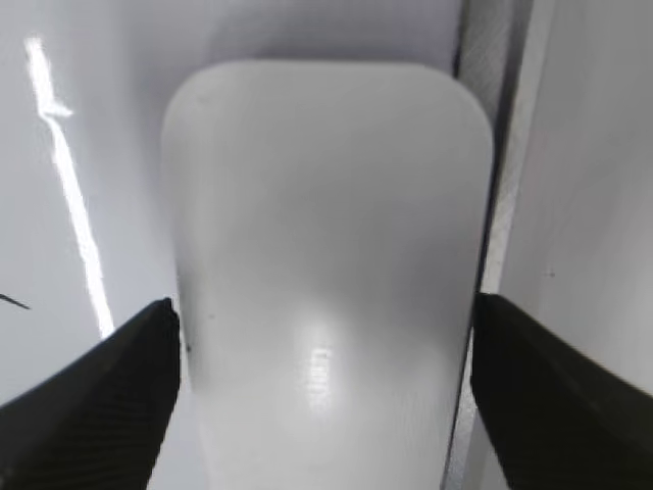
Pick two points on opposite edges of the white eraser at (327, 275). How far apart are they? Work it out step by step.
True size ≈ 6.5 cm
Edge pixels: (179, 275), (474, 275)
Size in pixels = 474 − 179 = 295 px
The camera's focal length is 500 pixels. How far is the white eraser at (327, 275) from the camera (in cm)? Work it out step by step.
Depth = focal length × true size / size in pixels = 500 × 6.5 / 295 = 11.0 cm
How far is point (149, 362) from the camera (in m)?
0.100
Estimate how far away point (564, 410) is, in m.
0.080
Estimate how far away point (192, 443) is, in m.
0.189
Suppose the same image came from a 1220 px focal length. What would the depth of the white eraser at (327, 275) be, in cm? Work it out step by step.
Depth = focal length × true size / size in pixels = 1220 × 6.5 / 295 = 26.9 cm
